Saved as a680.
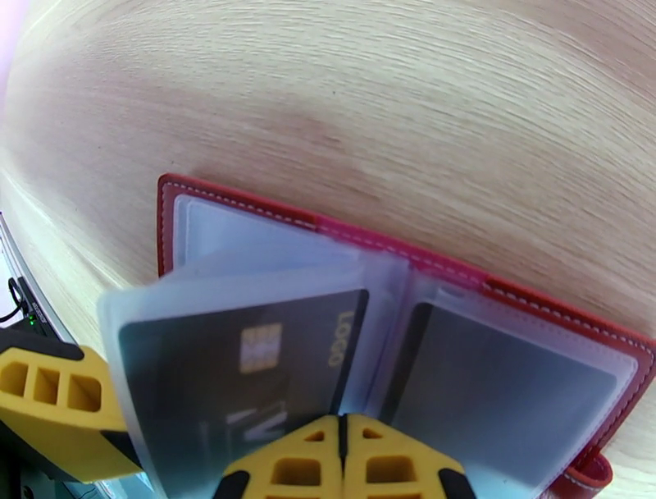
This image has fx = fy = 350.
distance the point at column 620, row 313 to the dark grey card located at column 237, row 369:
8.9 cm
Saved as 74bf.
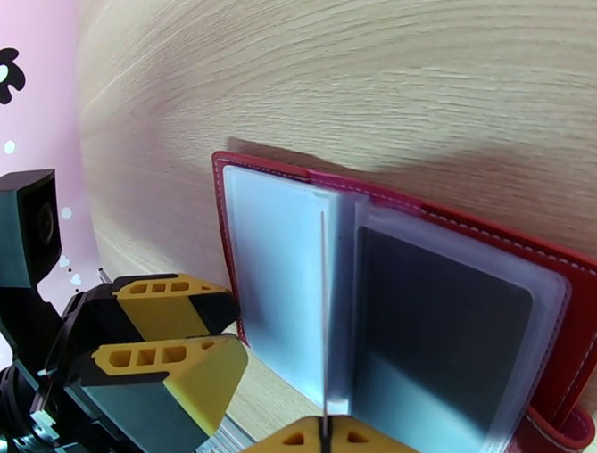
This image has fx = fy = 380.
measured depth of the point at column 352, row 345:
12.2 cm
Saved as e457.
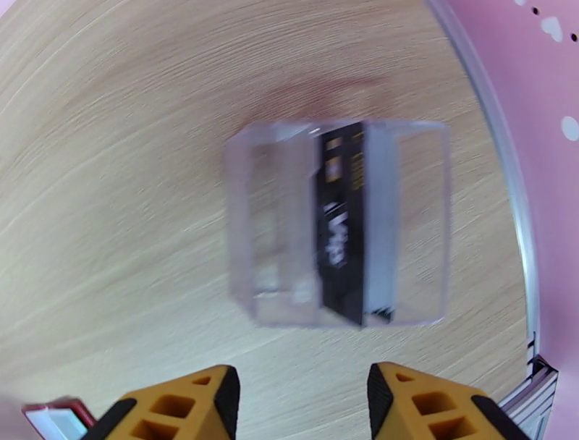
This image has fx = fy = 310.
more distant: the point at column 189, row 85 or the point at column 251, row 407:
the point at column 251, row 407
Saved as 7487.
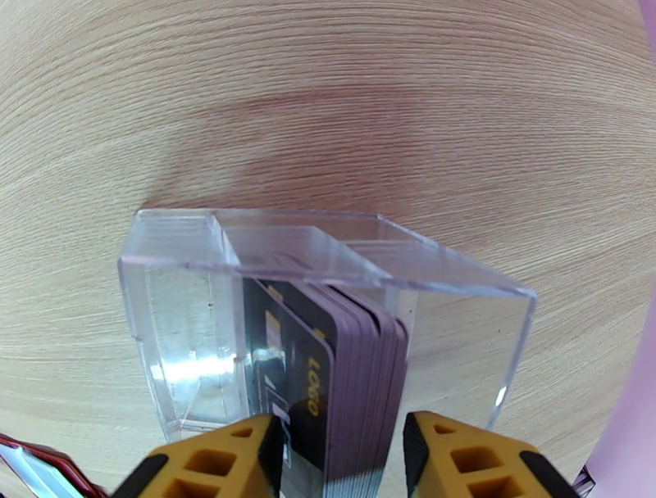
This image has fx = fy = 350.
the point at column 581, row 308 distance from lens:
15.3 cm
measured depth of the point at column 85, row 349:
12.6 cm
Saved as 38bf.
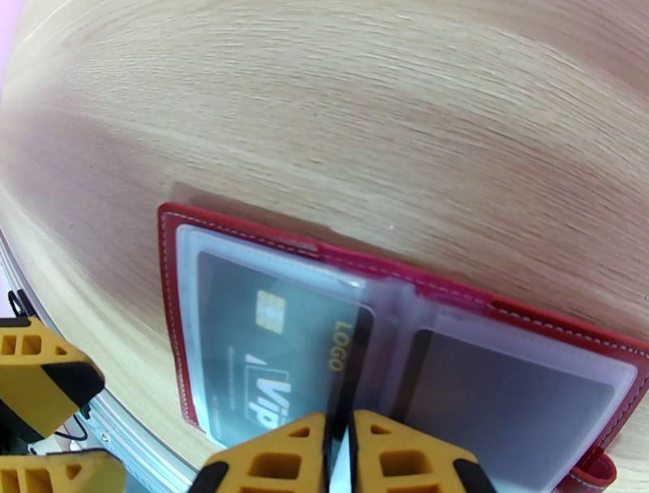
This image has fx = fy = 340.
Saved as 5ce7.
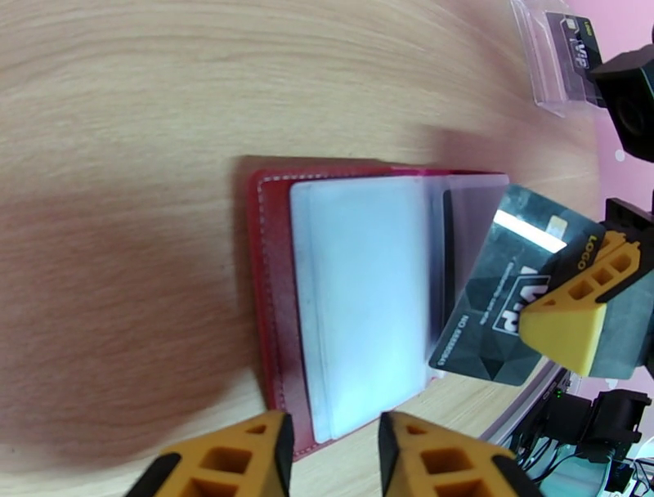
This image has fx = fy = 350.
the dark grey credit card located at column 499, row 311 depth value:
12.9 cm
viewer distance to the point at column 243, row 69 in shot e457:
18.3 cm
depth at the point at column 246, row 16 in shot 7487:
9.5 cm
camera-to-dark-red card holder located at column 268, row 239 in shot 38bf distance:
8.9 cm
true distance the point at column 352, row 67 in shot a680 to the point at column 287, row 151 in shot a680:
2.8 cm
